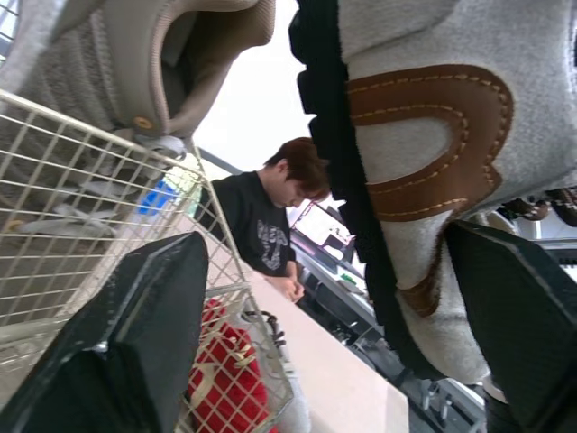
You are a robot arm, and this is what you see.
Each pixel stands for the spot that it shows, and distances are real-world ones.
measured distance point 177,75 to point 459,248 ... 17.2cm
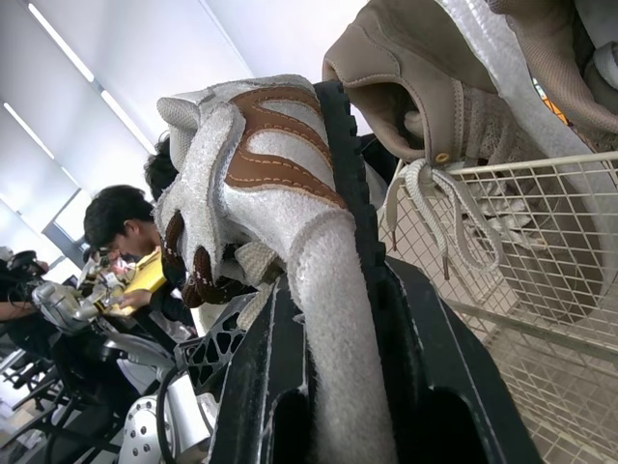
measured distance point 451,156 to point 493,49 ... 6.8cm
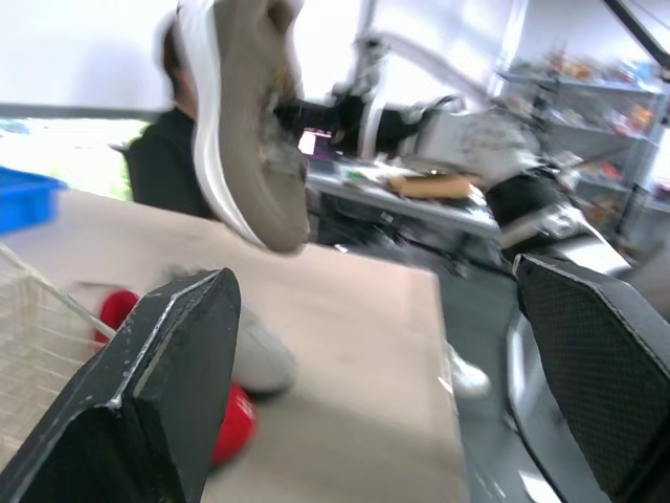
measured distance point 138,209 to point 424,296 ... 52.2cm
